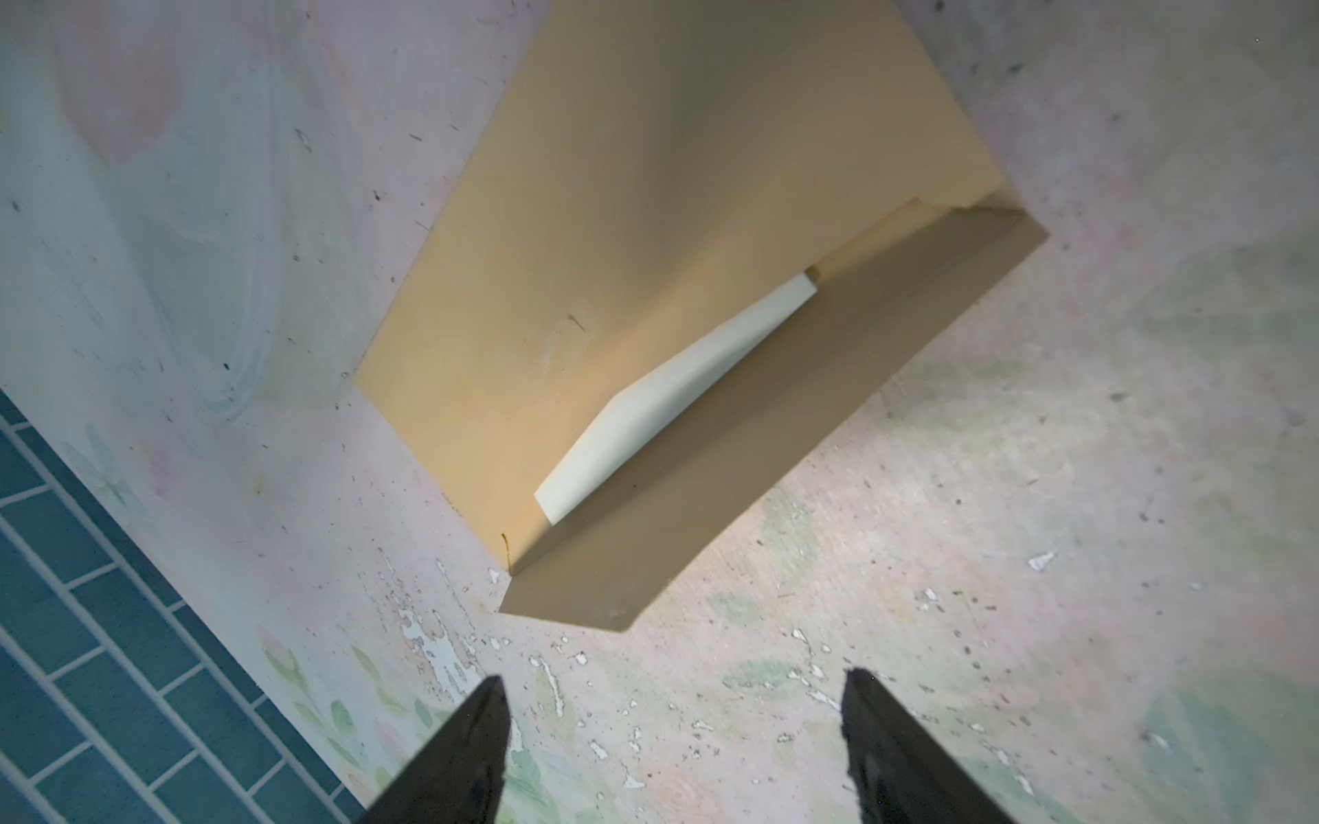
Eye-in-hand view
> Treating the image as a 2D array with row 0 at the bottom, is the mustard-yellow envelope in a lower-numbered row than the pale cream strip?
no
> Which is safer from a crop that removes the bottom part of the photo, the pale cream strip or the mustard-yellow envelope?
the mustard-yellow envelope
